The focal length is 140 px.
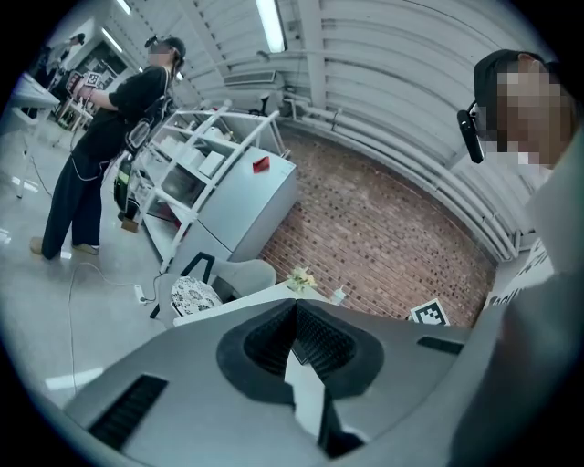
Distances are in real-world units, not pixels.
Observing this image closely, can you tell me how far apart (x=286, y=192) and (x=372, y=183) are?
1140mm

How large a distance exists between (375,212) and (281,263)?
122.8cm

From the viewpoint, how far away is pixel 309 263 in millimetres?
1462

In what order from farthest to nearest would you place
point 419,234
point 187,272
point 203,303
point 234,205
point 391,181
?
1. point 391,181
2. point 419,234
3. point 234,205
4. point 187,272
5. point 203,303

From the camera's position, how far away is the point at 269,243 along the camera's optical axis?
157.4cm

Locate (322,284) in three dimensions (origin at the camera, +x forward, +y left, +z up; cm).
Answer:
(139.2, -30.6, -55.7)

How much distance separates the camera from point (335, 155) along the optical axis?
1.705m

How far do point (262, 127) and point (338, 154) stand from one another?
3.523 ft

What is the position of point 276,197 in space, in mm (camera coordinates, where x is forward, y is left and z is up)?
(1098, 137, 281)

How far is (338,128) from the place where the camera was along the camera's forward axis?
4.824ft

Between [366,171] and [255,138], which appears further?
[366,171]

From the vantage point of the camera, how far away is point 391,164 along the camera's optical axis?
58.84 inches

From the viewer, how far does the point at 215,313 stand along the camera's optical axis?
0.939ft

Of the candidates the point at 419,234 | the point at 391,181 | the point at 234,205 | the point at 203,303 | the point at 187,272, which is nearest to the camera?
the point at 203,303

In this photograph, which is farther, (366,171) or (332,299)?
(366,171)

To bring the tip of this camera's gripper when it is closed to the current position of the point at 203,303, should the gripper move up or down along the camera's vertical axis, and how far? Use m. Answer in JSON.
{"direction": "down", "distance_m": 0.333}

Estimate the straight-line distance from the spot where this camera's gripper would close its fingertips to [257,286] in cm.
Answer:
77.7

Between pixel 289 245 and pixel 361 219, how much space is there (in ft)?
2.871

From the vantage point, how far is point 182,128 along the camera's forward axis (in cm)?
200.5

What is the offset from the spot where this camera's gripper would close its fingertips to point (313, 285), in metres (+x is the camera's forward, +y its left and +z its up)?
(0.753, -0.121, -0.296)

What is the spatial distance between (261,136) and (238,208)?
107.7cm

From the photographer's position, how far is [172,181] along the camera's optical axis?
136.4 cm

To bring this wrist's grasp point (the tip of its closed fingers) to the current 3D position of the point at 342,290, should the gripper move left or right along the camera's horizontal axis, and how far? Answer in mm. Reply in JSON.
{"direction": "right", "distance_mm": 508}

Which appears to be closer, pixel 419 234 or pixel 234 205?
pixel 234 205

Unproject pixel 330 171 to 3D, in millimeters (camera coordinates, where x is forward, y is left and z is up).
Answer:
(1662, -478, 787)

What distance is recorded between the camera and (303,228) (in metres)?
1.556

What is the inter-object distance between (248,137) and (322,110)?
1.028 meters
